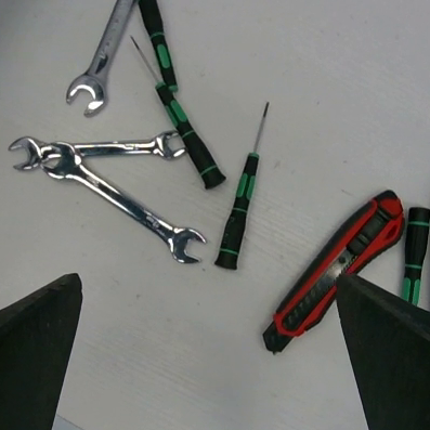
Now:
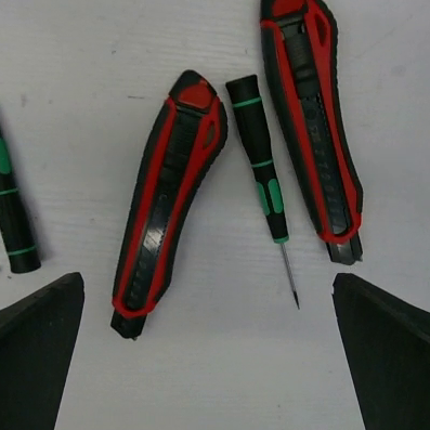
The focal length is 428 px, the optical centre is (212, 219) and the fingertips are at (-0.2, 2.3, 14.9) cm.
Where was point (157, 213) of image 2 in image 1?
[335, 268]
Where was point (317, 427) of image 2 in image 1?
out of view
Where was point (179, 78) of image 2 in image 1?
[383, 192]
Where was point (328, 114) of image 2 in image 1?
out of view
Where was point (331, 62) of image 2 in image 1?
out of view
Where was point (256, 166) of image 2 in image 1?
[409, 266]
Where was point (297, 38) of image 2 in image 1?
out of view
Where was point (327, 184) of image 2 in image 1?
out of view
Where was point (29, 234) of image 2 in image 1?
[239, 245]
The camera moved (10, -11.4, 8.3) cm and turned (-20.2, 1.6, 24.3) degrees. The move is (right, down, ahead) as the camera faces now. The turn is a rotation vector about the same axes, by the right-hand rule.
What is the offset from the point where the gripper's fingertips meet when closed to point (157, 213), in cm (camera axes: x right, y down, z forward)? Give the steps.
In image 1: (335, 268)
Lens distortion: small
Corrected for the turn = (335, 268) rotated by (20.2, -1.6, -24.3) degrees = (304, 64)
Parallax in y = 64 - 213 = -149 px
Pixels from centre = 64 - 219 = -155 px
Depth = (focal length * move down - pixels from centre * move ahead) / parallax = (428 * (-11.4) - (-155) * 8.3) / (-149) = (-4879.2 - (-1286.5)) / (-149) = -3592.7 / (-149) = 24.1 cm
Right of the camera = (x - centre x) * depth / focal length = (157 - 212) * 24.1 / 428 = -3.1 cm
Down from the camera = (y - centre y) * depth / focal length = (213 - 219) * 24.1 / 428 = -0.3 cm
From the fingertips = (right, down, depth) - fingertips = (-3.1, -0.3, 24.1) - (-0.2, 2.3, 14.9) = (-2.9, -2.6, 9.2) cm
Would the fingertips close on that exact spot? no
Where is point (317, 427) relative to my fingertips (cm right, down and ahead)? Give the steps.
In image 1: out of view, so can't triangulate
Depth ≈ 29.9 cm
Right of the camera ≈ 7.5 cm
Down from the camera ≈ 14.7 cm
From the fingertips = (right, down, depth) - fingertips = (7.5, 14.7, 29.9) - (-0.2, 2.3, 14.9) = (7.7, 12.4, 15.0) cm
Would the fingertips close on that exact spot? no
